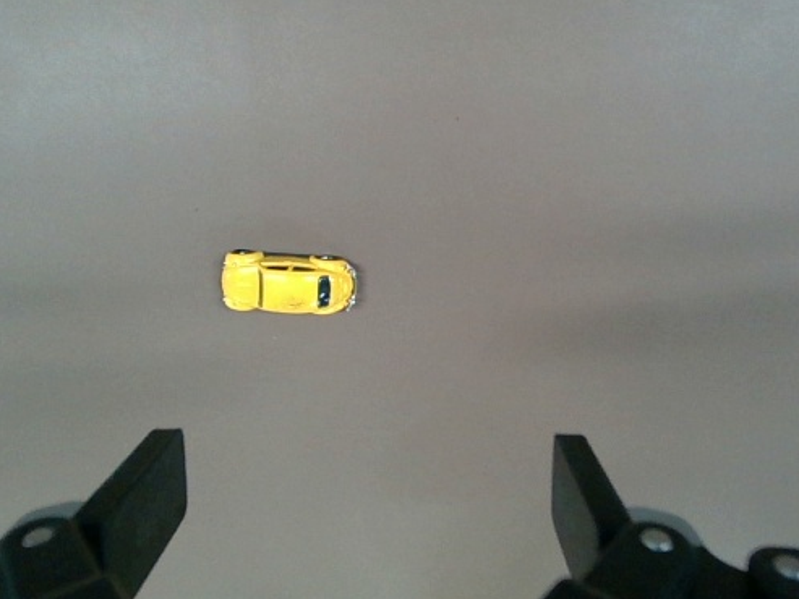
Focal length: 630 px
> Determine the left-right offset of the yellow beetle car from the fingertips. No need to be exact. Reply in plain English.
The lateral move that lines the hand up with the yellow beetle car is 11 centimetres left.
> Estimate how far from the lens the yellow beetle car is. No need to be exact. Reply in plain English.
By my estimate, the yellow beetle car is 49 centimetres from the camera.
